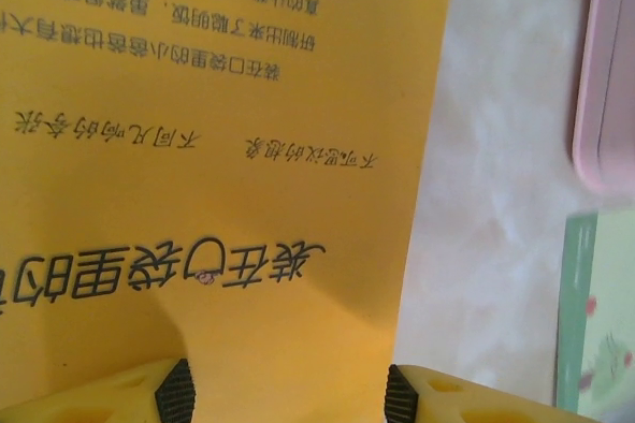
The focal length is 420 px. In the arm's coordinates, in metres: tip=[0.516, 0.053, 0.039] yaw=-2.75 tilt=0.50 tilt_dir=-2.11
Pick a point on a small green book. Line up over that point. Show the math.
Small green book: at (595, 376)
Going straight down, the gripper lands at: (278, 373)
Error right in the picture ~ 0.148 m
Error up in the picture ~ -0.038 m
Picture right, in the arm's axes = (cos(yaw), sin(yaw)) = (cos(-2.75), sin(-2.75)) = (-0.924, -0.382)
Picture up, in the arm's axes = (-sin(yaw), cos(yaw)) = (0.382, -0.924)
Move = error right * picture right + error up * picture up = 0.148 * (-0.924, -0.382) + (-0.038) * (0.382, -0.924) = (-0.151, -0.021) m
Goal = tip + move = (0.516, 0.053) + (-0.151, -0.021) = (0.365, 0.032) m
Distance to move = sqrt((-0.151)**2 + (-0.021)**2) = 0.152 m
Lined up before the move (within 0.02 m)? 0.152 >= 0.02, so no
